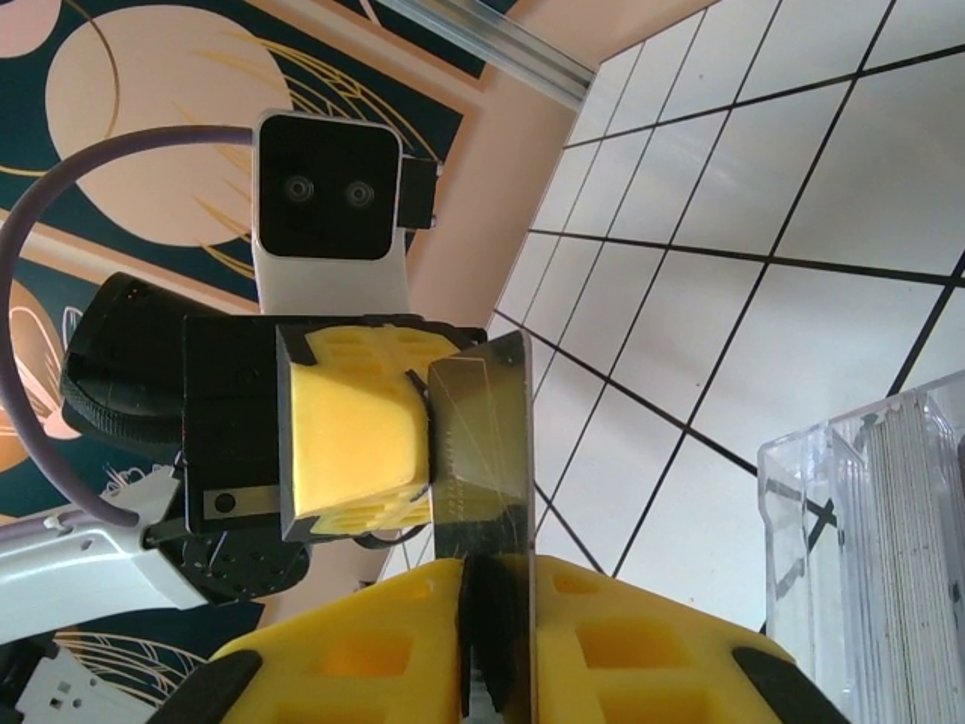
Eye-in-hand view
Your fingertips get to the thin credit card if you move the hand 0.1 in to the left, 0.5 in up and 0.0 in forward.
